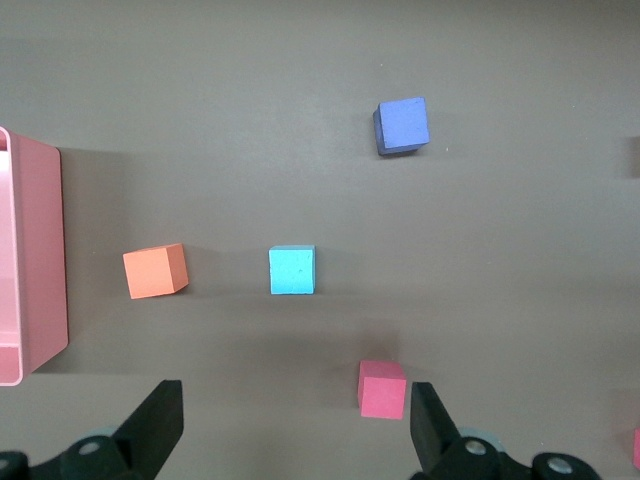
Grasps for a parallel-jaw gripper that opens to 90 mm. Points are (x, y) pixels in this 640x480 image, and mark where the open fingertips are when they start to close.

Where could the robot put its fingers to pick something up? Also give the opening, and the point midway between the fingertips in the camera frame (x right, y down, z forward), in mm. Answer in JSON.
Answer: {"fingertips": [[266, 267], [319, 267]], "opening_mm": 76, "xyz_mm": [-43, 33, 550]}

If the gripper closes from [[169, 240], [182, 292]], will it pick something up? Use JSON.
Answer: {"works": true}

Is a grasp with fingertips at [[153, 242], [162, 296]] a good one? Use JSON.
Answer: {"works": true}

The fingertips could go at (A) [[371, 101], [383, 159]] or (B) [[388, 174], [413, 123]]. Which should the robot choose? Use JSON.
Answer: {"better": "A", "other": "finger_hits_object"}

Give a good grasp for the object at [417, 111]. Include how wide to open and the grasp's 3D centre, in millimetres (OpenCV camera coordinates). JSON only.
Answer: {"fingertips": [[369, 132], [429, 123]], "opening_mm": 82, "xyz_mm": [104, -160, 529]}

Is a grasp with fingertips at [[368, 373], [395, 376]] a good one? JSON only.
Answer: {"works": false, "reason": "too_narrow"}

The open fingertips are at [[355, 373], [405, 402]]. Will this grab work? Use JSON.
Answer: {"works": true}

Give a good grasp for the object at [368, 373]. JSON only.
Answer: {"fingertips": [[353, 386], [407, 389]]}

